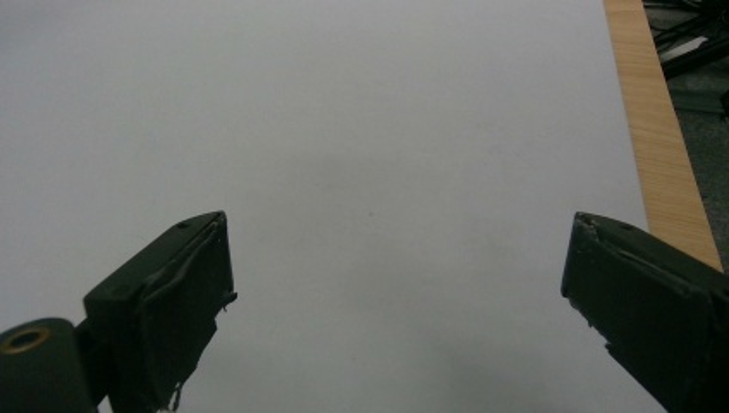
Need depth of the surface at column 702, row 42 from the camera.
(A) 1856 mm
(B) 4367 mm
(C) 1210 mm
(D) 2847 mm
C
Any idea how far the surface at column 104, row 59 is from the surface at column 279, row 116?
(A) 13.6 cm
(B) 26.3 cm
A
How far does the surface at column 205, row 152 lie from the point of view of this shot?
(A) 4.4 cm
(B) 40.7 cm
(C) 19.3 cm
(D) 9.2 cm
C
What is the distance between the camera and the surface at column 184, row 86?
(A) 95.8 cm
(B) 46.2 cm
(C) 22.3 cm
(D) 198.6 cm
C
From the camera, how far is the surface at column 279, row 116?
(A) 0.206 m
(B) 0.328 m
A
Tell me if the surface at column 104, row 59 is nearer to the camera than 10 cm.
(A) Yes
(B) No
B
